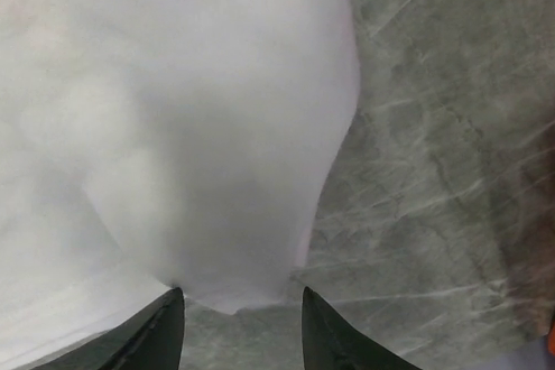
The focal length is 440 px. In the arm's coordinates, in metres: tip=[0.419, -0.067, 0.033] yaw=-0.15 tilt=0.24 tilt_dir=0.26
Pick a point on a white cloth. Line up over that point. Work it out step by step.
White cloth: pixel (107, 141)
Going straight down, the gripper lands at: (231, 264)
Offset right in the picture ≈ -0.032 m
Offset up in the picture ≈ 0.055 m
Picture right, in the arm's axes = (cos(yaw), sin(yaw)) = (cos(-0.15), sin(-0.15)) = (0.989, -0.149)
Picture up, in the arm's axes = (-sin(yaw), cos(yaw)) = (0.149, 0.989)
Move = offset right × picture right + offset up × picture up = -0.032 × (0.989, -0.149) + 0.055 × (0.149, 0.989) = (-0.023, 0.059) m
Target = tip + move = (0.419, -0.067) + (-0.023, 0.059) = (0.396, -0.008) m
Distance to move = √((-0.023)² + 0.059²) = 0.063 m
Lined up before moving (within 0.02 m)? 0.063 ≥ 0.02, so no
